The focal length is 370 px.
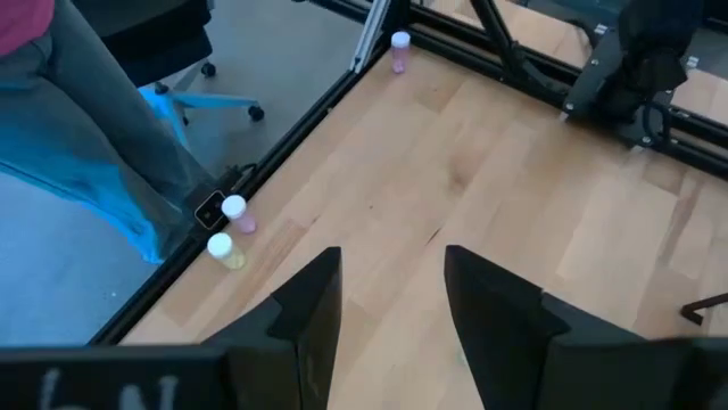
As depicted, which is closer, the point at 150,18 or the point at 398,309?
the point at 398,309

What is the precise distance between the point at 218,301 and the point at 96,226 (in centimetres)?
130.9

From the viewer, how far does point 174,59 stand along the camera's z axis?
3.703ft

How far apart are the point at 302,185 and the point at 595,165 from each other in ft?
1.35

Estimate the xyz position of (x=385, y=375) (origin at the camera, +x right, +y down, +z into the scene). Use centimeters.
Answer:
(2.4, 18.9, 39.4)

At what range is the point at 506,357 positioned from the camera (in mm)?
74

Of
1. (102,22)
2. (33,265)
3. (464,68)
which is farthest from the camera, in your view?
(33,265)

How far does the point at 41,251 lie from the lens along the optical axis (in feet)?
4.53

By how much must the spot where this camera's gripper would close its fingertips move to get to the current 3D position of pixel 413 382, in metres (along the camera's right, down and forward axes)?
(0.043, 0.176, 0.281)

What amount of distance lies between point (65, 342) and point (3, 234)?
0.57 meters

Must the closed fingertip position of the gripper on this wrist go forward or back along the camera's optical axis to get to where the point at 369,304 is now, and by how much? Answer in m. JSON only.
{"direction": "forward", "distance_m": 0.322}

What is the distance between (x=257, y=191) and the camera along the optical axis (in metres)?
0.51

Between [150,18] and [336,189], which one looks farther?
[150,18]

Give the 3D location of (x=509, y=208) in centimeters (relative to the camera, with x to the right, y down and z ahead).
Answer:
(19.3, 1.1, 48.3)

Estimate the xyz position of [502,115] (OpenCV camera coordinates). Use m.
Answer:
(0.212, -0.129, 0.557)

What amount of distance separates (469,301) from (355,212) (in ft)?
1.31

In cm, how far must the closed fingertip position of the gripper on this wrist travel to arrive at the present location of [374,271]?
34.7

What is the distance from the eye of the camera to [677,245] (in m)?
0.45

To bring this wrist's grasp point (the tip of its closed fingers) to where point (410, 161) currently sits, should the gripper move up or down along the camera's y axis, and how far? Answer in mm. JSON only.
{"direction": "up", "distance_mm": 74}

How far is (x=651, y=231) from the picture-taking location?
45.9 cm

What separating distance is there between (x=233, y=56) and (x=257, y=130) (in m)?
0.51

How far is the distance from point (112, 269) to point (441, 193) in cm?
134.6

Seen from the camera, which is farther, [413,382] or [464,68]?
[464,68]

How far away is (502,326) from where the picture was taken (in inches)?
2.96

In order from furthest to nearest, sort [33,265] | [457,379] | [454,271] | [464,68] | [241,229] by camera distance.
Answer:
[33,265]
[464,68]
[241,229]
[457,379]
[454,271]

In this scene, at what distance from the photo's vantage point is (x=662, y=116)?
1.647ft

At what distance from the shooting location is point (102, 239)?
1.39 meters
